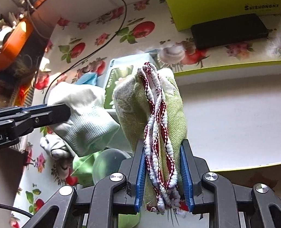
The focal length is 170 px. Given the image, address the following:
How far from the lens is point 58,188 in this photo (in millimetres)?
337

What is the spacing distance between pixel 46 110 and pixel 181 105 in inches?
5.02

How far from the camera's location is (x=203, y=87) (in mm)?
267

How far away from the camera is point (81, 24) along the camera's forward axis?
22.15 inches

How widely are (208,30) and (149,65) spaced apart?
25.8cm

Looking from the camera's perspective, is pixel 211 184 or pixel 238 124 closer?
pixel 211 184

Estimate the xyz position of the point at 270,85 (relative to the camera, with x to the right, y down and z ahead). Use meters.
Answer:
(0.210, -0.043, 0.210)

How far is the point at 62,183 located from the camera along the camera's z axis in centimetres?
33.5

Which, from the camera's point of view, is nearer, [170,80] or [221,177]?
[221,177]

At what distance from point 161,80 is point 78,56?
46.4 centimetres

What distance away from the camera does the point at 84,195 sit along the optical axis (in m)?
0.075

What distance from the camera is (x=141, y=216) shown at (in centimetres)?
23.6

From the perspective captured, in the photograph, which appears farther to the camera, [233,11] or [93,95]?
[233,11]

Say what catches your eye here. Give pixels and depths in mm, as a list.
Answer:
- open tray (257, 115): 207 mm
- green rolled cloth (154, 104): 117 mm

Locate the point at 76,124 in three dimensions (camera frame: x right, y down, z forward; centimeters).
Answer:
(-6.8, 1.1, 16.7)

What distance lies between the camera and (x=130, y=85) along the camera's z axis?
0.431 ft

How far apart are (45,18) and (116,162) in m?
0.655

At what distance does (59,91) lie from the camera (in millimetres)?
170
